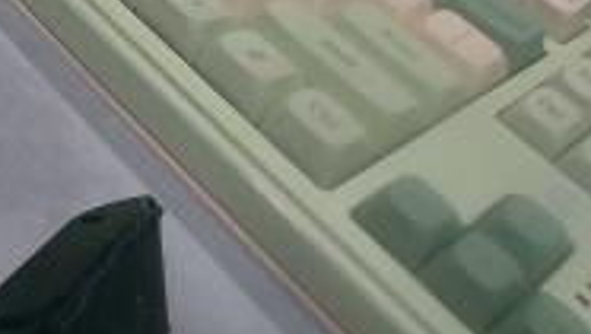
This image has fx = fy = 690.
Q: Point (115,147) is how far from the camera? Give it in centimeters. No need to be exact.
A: 17
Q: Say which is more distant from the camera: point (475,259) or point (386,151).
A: point (386,151)
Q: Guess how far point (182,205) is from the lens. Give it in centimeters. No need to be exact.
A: 17
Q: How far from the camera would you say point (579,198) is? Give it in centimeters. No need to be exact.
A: 17
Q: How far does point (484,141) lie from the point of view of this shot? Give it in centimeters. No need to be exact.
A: 17
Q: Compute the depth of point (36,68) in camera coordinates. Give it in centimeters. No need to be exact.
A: 19
